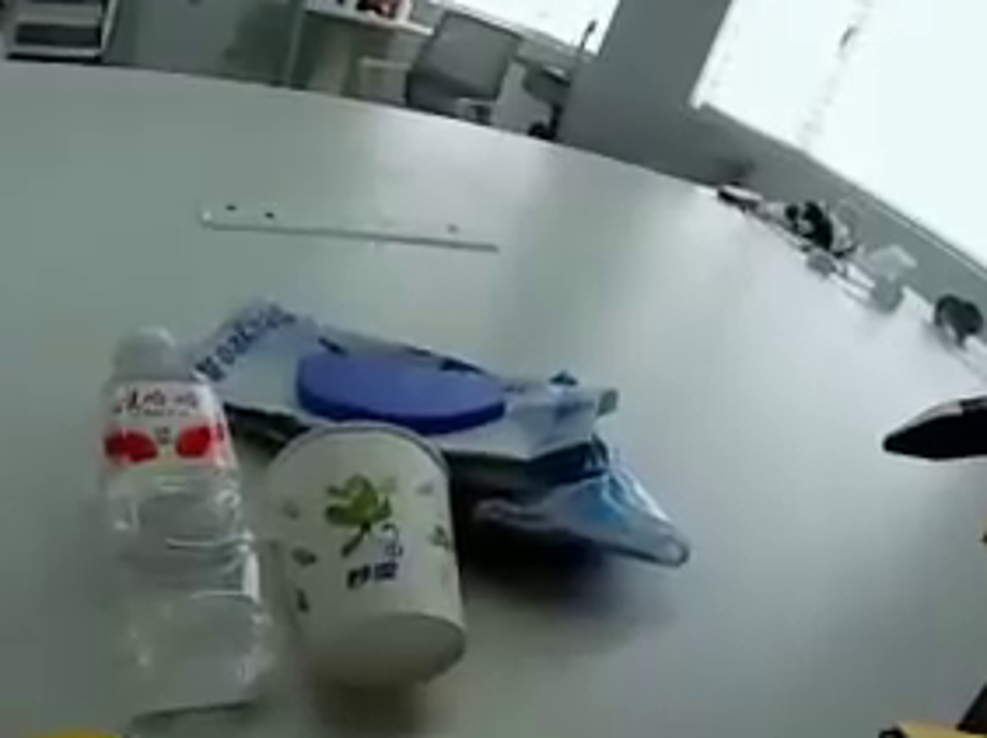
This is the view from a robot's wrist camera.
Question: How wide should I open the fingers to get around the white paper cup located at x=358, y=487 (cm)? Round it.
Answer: 6

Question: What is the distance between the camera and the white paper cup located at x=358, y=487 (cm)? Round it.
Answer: 25

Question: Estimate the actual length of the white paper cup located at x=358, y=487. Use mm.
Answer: 96

